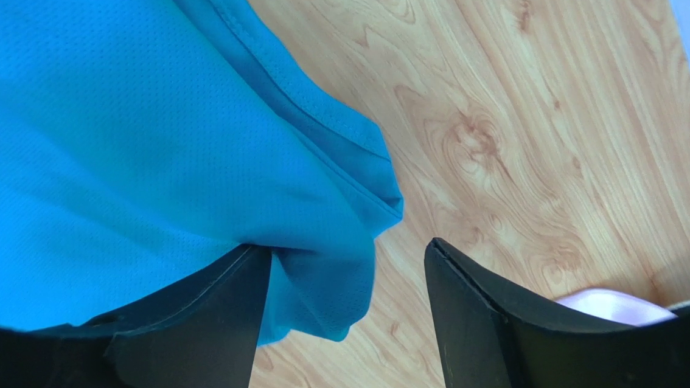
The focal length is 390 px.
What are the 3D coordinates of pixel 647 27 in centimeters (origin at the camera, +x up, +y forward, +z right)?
(10.3, 23.9, 18.6)

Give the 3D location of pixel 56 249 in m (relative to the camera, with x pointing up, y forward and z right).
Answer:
(-0.023, 0.164, -0.122)

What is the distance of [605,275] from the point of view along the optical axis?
0.292 meters

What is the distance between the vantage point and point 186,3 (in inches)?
6.08

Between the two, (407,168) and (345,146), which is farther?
(407,168)

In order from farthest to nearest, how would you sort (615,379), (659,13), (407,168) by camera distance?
(659,13)
(407,168)
(615,379)

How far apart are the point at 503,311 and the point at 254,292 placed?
78 mm

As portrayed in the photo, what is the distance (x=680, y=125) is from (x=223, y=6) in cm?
30.7

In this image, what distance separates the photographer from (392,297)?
23.9 cm

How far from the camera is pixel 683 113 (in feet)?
0.883

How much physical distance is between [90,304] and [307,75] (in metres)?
0.145

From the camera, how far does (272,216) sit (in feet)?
0.493

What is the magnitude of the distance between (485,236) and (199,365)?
204mm

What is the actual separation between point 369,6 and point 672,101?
0.738 ft

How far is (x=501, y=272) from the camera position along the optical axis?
260mm

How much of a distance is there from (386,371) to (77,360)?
236 millimetres

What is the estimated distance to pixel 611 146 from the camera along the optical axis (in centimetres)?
25.7

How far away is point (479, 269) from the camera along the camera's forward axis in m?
0.107

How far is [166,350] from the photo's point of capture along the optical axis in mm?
67

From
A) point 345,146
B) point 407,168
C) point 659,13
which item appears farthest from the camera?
point 659,13

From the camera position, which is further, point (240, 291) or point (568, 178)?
point (568, 178)

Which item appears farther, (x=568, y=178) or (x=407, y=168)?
(x=568, y=178)

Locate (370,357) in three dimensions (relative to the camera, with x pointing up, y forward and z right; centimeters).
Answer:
(-10.4, 24.8, 1.6)
